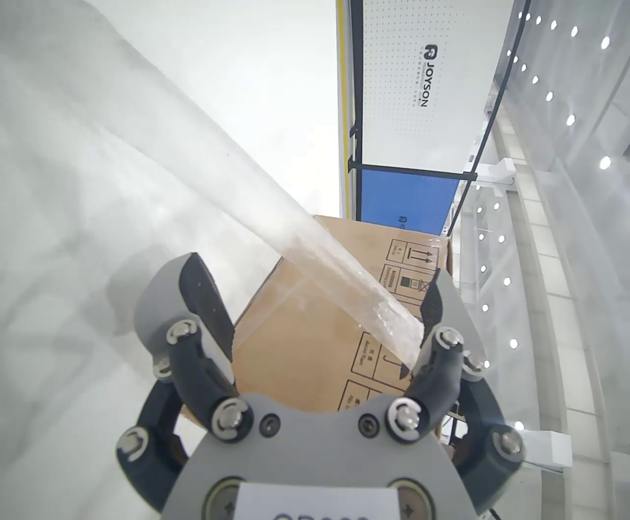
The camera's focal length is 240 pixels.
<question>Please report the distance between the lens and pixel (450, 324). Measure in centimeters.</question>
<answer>8.7 cm</answer>
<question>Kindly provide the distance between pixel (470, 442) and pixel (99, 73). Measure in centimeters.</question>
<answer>18.2 cm</answer>
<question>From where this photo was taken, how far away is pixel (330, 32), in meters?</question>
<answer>0.250 m</answer>
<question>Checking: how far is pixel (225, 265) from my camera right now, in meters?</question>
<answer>0.182 m</answer>
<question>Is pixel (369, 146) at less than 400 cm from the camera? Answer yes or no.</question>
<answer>Yes</answer>
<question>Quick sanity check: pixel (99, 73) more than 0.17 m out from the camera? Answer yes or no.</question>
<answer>No</answer>
